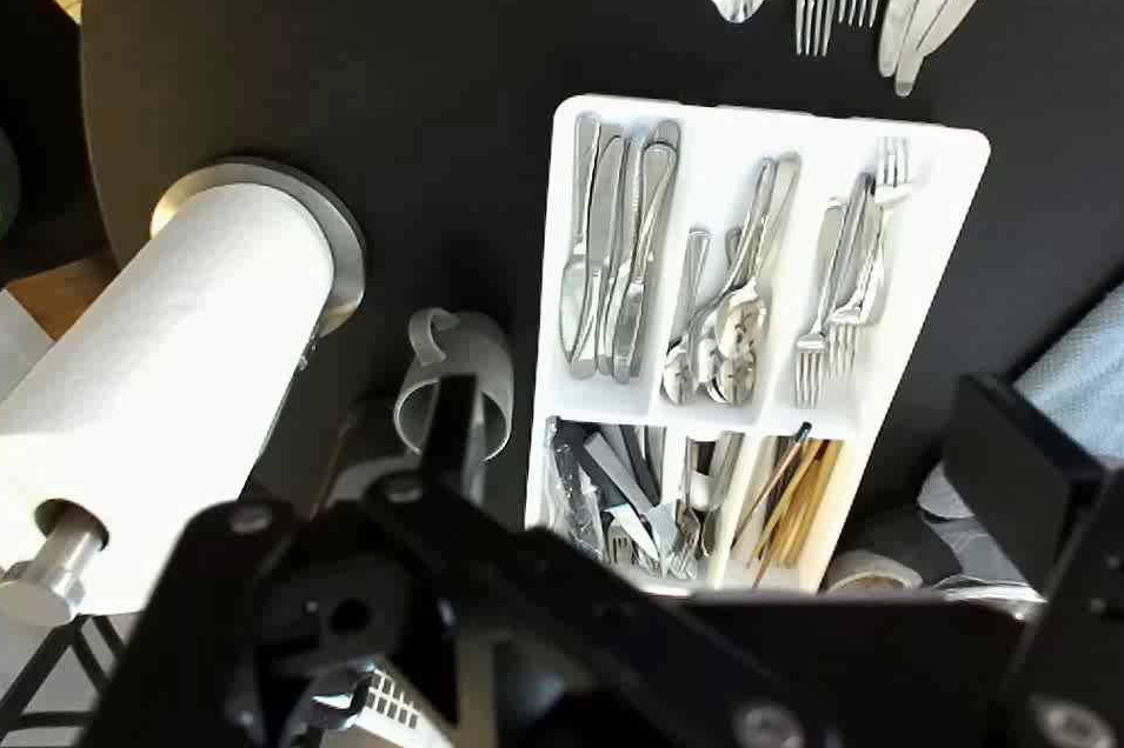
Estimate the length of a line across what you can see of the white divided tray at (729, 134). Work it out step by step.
Real size ≈ 28.9 cm
Edge pixels: (540, 328), (906, 361)
Size in pixels = √((906 − 540)² + (361 − 328)²) = 367 px
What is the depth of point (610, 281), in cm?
67.8
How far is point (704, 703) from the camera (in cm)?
7.1
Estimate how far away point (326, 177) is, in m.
0.657
